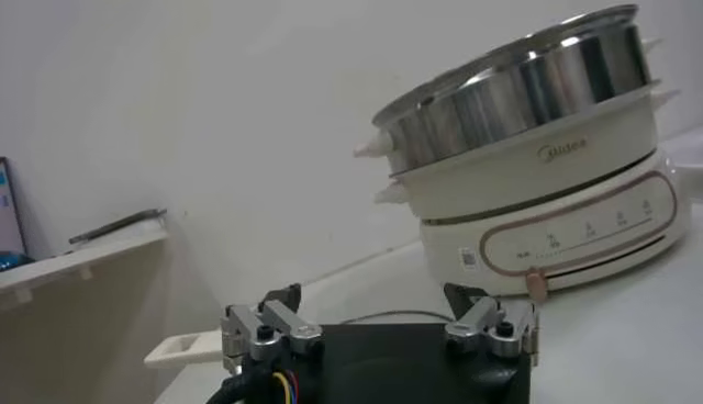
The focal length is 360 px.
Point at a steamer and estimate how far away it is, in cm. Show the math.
Position in the image: (528, 100)
Endpoints: (484, 53), (579, 283)
Apparent span = √((579 - 484)² + (283 - 53)²) = 249 px
True span ≈ 21.0 cm
Depth = focal length · true span / apparent span = 360 · 21.0 / 249 = 30.4 cm
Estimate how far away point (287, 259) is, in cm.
74.9
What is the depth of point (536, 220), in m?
0.304
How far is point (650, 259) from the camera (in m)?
0.324
